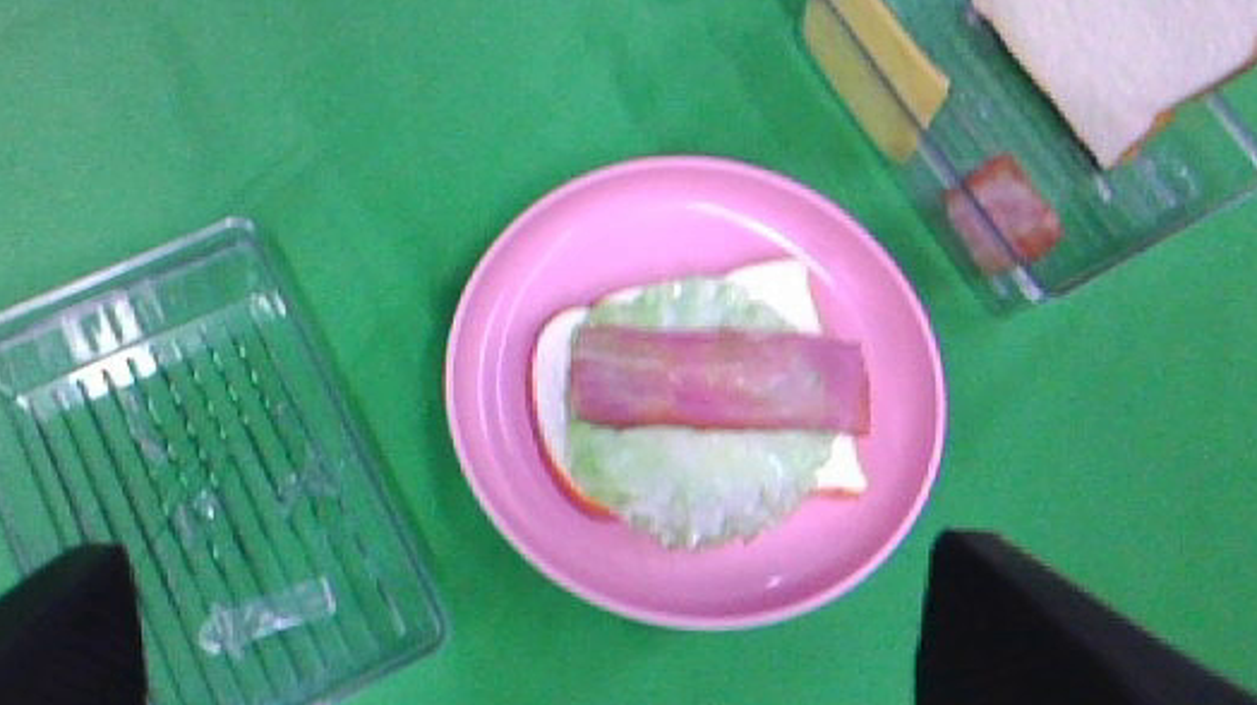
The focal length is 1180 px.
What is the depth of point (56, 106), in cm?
55.5
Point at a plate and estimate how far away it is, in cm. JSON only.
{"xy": [646, 219], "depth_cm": 53.7}
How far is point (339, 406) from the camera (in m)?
0.514
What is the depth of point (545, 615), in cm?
49.1
